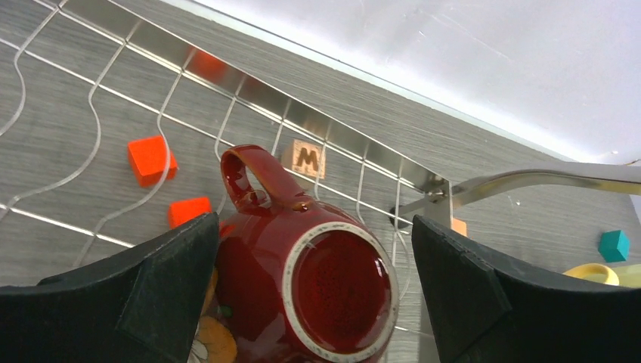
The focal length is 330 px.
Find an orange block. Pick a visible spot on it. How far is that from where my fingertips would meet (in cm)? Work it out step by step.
Where the fingertips would meet: at (315, 222), depth ≈ 14.9 cm
Orange block: at (185, 209), depth ≈ 21.6 cm
Ahead = object depth - fingertip depth = 21.6 - 14.9 = 6.7 cm
Right of the fingertips ≈ -8.7 cm
Down from the fingertips ≈ 0.0 cm
Total distance = sqrt(ahead^2 + right^2 + down^2) = sqrt(6.7^2 + (-8.7)^2 + 0.0^2) = 11.0 cm
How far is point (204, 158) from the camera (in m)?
0.26
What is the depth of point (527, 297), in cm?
6.7
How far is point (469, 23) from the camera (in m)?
0.35
